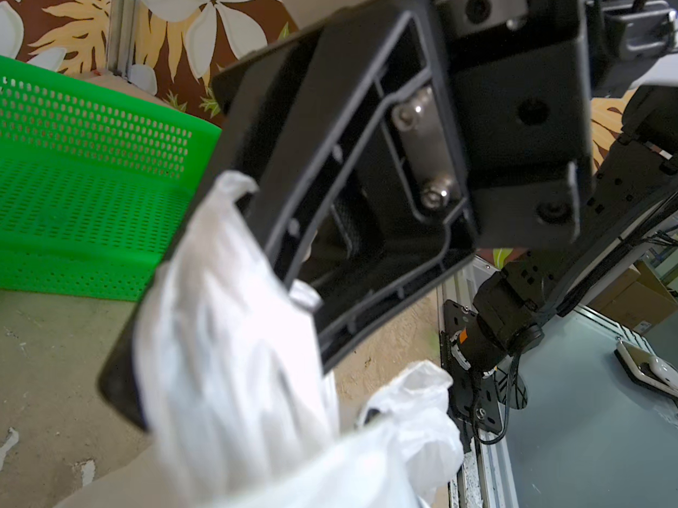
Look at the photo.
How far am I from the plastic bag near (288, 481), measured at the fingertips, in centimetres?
4.4 cm

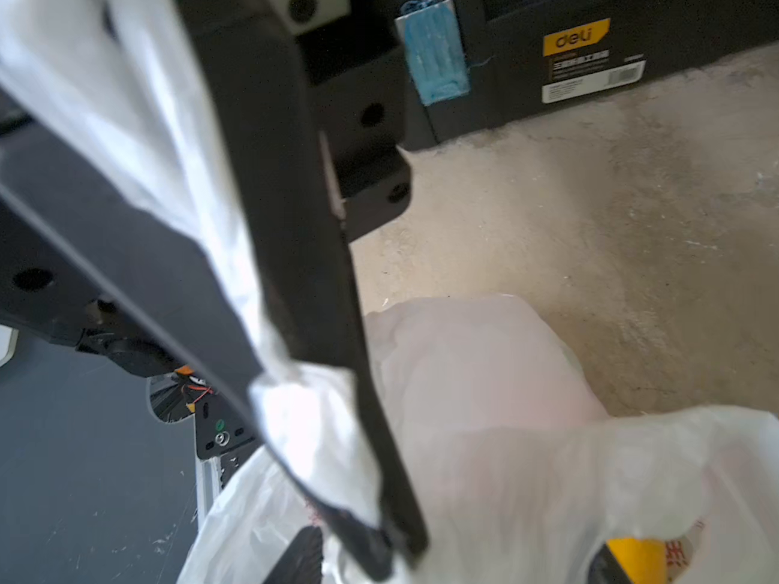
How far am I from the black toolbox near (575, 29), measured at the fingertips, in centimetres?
37.1 cm

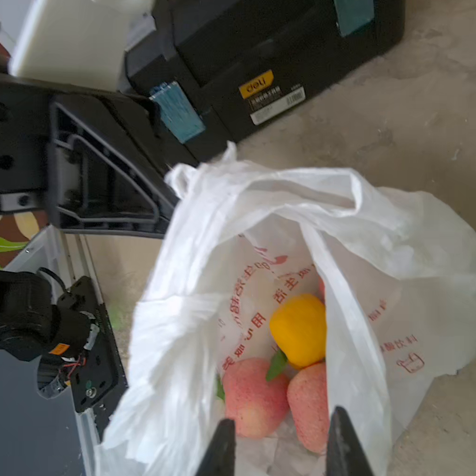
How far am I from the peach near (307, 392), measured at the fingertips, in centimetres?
18.5 cm

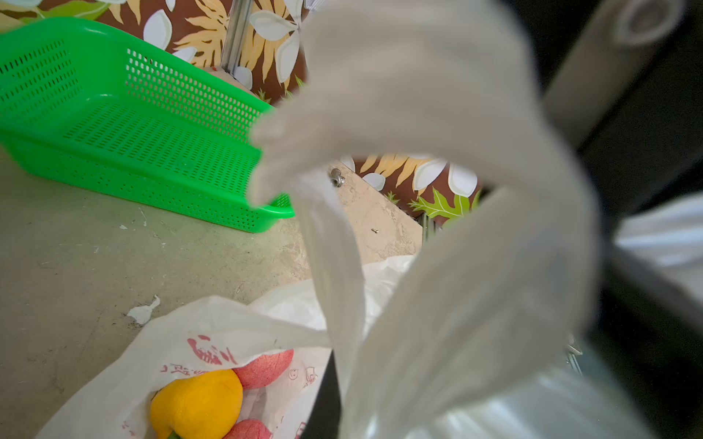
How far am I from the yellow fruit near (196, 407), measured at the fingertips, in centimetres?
17.1 cm

